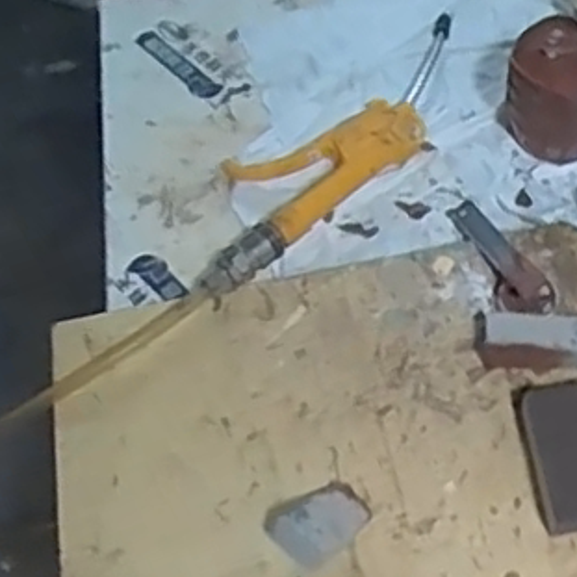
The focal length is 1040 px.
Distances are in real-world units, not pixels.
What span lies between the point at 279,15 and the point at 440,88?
132mm

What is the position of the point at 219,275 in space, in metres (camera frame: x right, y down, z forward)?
(-0.038, -0.007, 0.594)

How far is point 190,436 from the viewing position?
0.561 metres

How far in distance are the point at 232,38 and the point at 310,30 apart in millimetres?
55

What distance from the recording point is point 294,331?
0.589 metres

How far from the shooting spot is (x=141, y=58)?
734 millimetres

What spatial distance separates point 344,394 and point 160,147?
0.737 ft

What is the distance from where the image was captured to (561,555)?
0.501 metres

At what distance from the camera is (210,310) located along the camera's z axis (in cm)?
59.5

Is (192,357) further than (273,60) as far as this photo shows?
No

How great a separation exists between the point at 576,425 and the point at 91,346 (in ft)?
0.885

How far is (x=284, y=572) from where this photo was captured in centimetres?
52.5

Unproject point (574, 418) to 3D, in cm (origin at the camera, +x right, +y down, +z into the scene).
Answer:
(14.6, 6.7, 52.2)

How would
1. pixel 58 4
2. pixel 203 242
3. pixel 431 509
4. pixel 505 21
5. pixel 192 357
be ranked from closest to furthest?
pixel 431 509
pixel 192 357
pixel 203 242
pixel 505 21
pixel 58 4

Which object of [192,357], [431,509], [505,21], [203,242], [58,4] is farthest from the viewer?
[58,4]

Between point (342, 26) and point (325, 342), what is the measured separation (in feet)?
0.818

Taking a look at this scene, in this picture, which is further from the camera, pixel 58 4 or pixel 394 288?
pixel 58 4

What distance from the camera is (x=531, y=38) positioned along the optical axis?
0.620 metres

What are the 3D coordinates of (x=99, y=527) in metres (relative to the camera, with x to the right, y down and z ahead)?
(-0.095, 0.121, 0.540)

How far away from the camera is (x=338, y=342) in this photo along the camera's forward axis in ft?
1.899

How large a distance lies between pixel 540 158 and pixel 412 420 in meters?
0.198

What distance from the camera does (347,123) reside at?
65.0 centimetres
